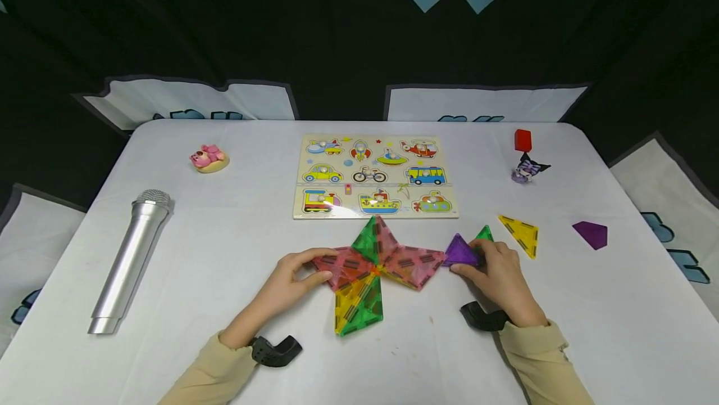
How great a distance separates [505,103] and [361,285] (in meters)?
0.53

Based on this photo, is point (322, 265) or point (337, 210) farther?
point (337, 210)

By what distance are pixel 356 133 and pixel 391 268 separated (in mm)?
347

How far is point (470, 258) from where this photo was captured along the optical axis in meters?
0.43

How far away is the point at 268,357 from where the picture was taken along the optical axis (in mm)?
327

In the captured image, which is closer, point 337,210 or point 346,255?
point 346,255

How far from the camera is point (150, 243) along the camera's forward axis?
16.71 inches

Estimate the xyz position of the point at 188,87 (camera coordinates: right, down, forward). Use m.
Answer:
(-0.337, -0.242, 0.516)

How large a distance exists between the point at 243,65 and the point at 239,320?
1.562 ft

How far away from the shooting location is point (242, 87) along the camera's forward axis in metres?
0.53

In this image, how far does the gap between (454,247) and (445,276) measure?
0.180ft

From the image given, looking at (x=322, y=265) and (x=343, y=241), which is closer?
(x=322, y=265)

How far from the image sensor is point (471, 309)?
0.39 metres

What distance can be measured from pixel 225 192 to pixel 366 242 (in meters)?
0.28

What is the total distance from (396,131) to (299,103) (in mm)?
218

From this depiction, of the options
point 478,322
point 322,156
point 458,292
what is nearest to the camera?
point 478,322

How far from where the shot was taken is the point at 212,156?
50.4 cm

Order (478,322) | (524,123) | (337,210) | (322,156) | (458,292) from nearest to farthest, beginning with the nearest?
1. (478,322)
2. (458,292)
3. (337,210)
4. (322,156)
5. (524,123)

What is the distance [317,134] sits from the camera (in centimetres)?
58.9

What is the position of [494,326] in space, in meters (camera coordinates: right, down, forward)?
(0.169, 0.186, 0.363)

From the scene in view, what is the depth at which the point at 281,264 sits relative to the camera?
0.37 metres

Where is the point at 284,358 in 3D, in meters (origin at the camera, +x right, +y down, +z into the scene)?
(-0.102, 0.215, 0.336)

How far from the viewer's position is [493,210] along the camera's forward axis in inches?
19.85
